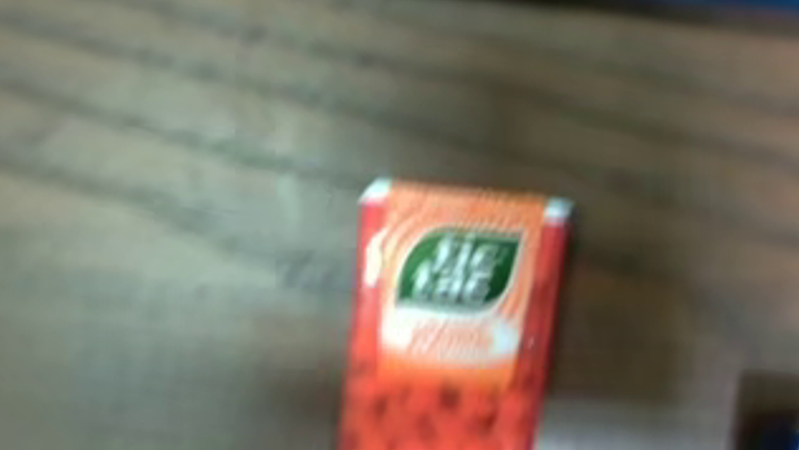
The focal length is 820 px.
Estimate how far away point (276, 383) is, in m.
0.17
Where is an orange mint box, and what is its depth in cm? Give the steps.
Pixel: (461, 246)
Edge pixels: (350, 346), (546, 367)
Apparent size = √((546 − 350)² + (367 − 346)²) = 197 px
Physical size ≈ 3.7 cm
Depth = focal length × physical size ÷ apparent size = 820 × 3.7 ÷ 197 = 15.4 cm
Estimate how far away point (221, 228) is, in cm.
16.7
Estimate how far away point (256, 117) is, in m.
0.17
